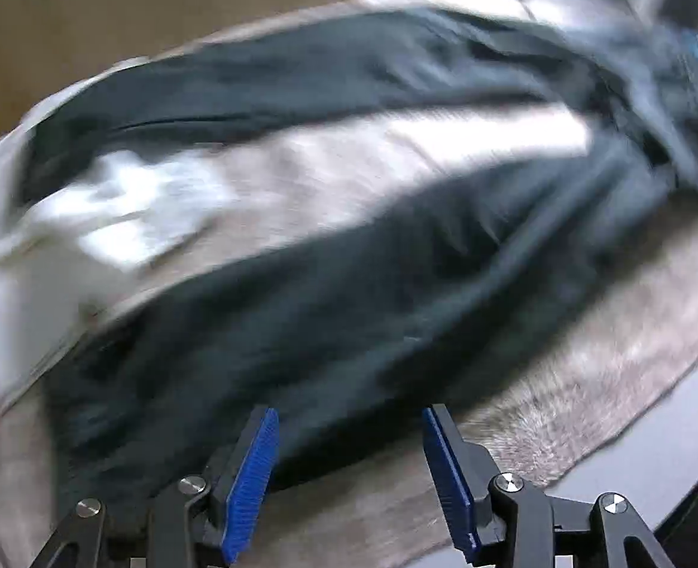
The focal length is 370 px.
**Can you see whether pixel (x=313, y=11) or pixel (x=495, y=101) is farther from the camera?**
pixel (x=313, y=11)

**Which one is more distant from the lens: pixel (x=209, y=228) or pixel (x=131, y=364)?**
pixel (x=209, y=228)

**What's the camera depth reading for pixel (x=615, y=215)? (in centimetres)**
22.7 centimetres

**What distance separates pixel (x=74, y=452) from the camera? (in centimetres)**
15.0 centimetres

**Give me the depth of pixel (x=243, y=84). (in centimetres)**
27.2 centimetres

